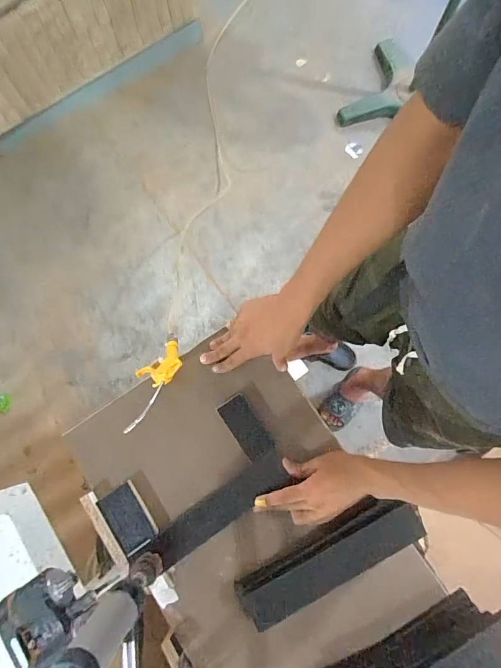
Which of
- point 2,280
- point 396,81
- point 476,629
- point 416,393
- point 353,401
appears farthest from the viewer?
point 396,81

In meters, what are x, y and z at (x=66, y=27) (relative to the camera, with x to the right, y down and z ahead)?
(-0.754, -1.260, 1.561)

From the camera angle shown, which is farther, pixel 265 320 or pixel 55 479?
pixel 55 479

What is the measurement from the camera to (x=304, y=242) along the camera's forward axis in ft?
6.251

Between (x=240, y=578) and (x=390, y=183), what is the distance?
0.614 m

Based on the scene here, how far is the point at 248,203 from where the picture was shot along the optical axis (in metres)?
1.832

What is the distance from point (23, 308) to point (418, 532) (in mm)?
1847

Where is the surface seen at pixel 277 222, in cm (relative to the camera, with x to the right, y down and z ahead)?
(13.4, -55.3, 188.4)

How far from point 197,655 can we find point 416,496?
423mm

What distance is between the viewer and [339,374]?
1.605m

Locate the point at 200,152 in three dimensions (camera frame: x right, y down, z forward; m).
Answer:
(-0.266, -0.963, 2.021)

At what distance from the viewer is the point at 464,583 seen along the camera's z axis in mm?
1295

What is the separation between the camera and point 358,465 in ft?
1.901

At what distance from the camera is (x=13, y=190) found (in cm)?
166.4

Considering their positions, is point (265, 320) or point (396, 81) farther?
point (396, 81)

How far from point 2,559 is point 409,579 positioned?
0.879 m

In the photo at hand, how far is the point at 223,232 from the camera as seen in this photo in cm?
180.5

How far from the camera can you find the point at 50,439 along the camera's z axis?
163.4cm

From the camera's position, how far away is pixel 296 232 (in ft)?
6.265

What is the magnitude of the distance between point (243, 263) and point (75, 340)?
839mm

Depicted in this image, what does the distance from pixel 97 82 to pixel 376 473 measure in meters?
2.142

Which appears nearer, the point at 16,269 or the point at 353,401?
the point at 353,401

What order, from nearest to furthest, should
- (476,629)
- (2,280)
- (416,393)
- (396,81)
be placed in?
(476,629) → (416,393) → (2,280) → (396,81)
